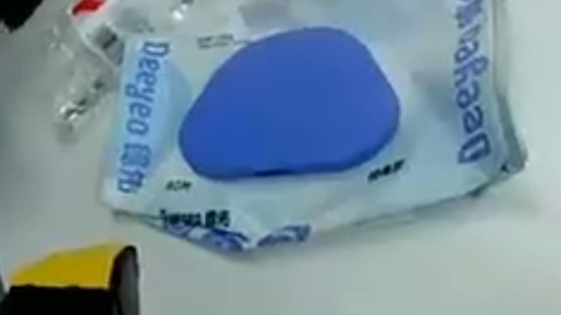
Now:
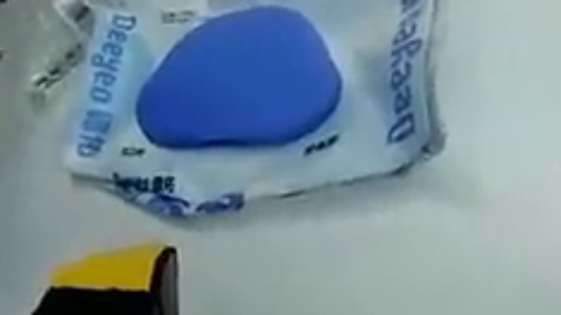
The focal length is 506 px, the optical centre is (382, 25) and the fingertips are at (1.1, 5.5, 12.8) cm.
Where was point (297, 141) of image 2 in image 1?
[359, 167]
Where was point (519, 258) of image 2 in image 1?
out of view
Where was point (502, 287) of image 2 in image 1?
out of view
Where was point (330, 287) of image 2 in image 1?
out of view
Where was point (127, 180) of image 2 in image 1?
[176, 215]
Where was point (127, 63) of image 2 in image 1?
[163, 92]
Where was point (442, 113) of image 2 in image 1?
[519, 131]
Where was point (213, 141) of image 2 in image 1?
[268, 172]
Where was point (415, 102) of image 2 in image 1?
[487, 121]
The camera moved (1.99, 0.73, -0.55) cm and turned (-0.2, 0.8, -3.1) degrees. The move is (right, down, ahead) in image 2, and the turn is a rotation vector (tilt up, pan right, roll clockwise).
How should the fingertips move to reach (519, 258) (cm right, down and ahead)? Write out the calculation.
Same point in image 1: out of view, so can't triangulate
Estimated depth ≈ 14.6 cm
Right of the camera ≈ 4.4 cm
Down from the camera ≈ 7.5 cm
Offset = (right, down, depth) - fingertips = (4.4, 7.5, 14.6) - (1.1, 5.5, 12.8) = (3.3, 2.0, 1.8) cm
Between the fingers? no
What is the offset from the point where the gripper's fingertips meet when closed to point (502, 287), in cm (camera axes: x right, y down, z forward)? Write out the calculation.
Same point in image 1: out of view, so can't triangulate
Estimated depth ≈ 14.2 cm
Right of the camera ≈ 3.8 cm
Down from the camera ≈ 8.3 cm
Offset = (right, down, depth) - fingertips = (3.8, 8.3, 14.2) - (1.1, 5.5, 12.8) = (2.7, 2.8, 1.4) cm
Between the fingers? no
